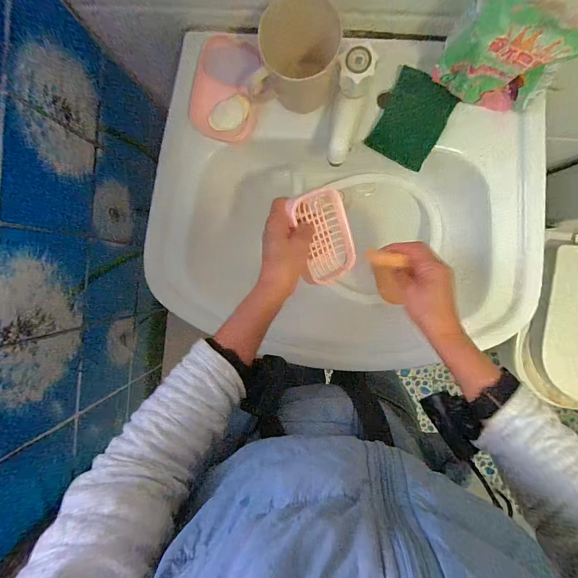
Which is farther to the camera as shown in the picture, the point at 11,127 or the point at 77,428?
the point at 77,428

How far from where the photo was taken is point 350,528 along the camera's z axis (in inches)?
6.55

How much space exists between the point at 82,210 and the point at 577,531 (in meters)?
0.687

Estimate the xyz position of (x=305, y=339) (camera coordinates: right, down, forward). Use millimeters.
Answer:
(26, 81, 497)

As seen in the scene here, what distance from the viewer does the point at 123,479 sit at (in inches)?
9.65

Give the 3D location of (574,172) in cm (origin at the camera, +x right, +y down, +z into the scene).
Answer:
(66.8, -27.3, 72.6)

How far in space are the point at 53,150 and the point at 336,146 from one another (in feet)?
1.273

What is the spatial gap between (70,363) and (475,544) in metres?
0.560

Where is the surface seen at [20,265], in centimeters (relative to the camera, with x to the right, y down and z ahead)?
(-34.4, -3.0, 39.7)

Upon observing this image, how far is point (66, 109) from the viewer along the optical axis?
0.449m

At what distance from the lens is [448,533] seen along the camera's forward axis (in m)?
0.169

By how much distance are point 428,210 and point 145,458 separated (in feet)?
1.715

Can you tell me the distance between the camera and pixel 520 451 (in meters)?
0.287

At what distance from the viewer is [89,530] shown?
0.208m

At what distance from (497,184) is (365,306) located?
253 mm

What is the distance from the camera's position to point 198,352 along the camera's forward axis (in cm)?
32.0

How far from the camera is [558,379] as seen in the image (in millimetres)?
871

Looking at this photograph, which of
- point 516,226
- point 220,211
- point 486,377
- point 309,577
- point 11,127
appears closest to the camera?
point 309,577

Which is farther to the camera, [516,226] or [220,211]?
[220,211]

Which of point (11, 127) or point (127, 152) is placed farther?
point (127, 152)

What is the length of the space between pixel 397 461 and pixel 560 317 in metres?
0.887

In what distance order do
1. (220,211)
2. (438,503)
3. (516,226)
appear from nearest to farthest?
(438,503) → (516,226) → (220,211)

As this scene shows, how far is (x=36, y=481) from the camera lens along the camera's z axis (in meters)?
0.455
